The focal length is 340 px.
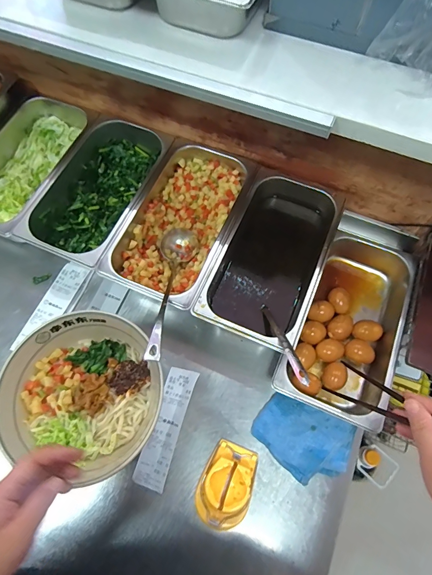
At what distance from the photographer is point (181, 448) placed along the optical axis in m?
0.551

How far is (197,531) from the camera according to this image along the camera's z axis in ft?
1.683

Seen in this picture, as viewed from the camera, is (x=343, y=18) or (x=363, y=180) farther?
(x=363, y=180)

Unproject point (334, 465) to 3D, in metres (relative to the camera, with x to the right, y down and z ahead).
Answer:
(0.187, 0.281, 0.537)

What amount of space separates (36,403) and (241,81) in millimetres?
531

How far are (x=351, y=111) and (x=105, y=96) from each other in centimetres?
50.9

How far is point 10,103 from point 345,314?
0.794 meters

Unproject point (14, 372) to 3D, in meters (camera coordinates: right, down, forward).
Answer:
(-0.285, 0.121, 0.481)

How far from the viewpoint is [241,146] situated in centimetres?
64.2

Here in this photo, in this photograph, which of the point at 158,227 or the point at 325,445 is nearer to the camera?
the point at 325,445

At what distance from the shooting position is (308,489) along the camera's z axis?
531 mm

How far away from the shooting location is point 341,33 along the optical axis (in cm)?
45.9

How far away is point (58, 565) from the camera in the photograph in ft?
1.624

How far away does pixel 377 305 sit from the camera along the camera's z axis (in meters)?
0.641

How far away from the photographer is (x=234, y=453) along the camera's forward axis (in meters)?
0.541

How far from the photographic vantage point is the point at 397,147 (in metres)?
0.440

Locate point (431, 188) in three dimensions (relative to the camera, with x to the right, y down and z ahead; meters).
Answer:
(0.352, -0.162, 0.556)

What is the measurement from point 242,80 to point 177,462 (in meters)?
0.573

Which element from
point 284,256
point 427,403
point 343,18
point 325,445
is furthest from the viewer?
point 284,256

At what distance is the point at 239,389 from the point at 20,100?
743mm

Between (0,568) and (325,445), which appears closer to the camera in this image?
(0,568)

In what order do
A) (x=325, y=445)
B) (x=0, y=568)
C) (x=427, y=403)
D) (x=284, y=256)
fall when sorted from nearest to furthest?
(x=0, y=568) → (x=427, y=403) → (x=325, y=445) → (x=284, y=256)

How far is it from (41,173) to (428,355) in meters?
0.842
